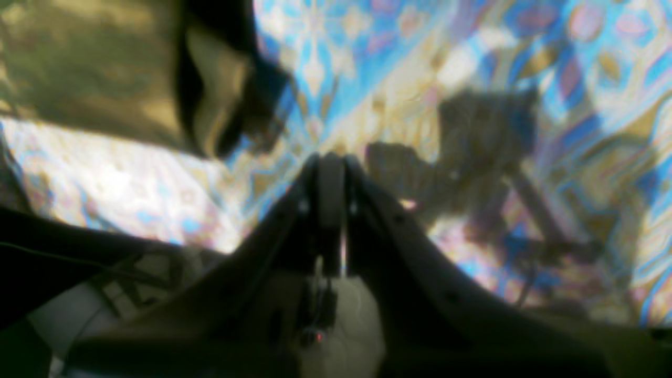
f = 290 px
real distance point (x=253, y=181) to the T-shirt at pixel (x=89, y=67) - 4.2 inches
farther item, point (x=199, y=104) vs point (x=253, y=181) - point (x=253, y=181)
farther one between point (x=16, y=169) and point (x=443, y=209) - point (x=16, y=169)
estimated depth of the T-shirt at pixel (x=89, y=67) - 6.0 inches
